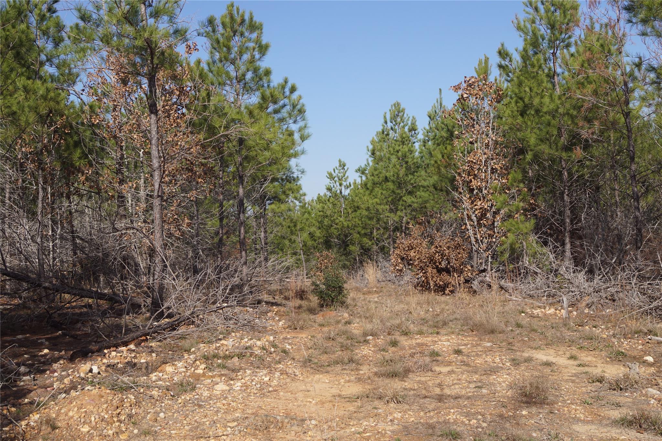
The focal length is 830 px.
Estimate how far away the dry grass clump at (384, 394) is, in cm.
760.0
